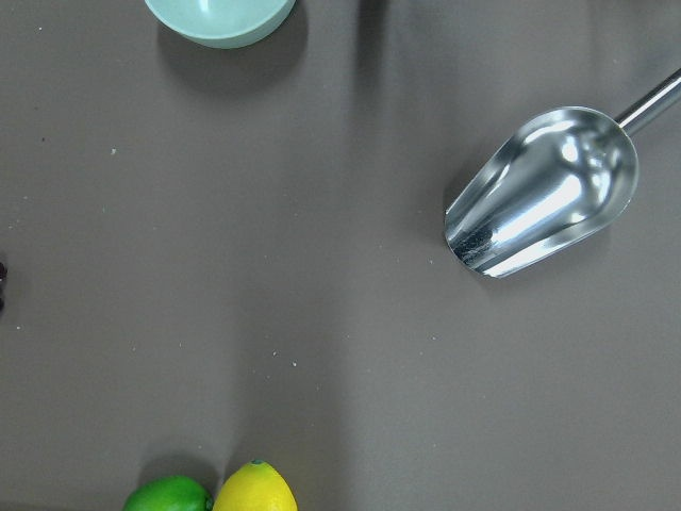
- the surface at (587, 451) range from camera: 38.9 cm
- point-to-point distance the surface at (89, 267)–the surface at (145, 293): 5.6 cm
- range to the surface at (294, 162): 42.2 cm
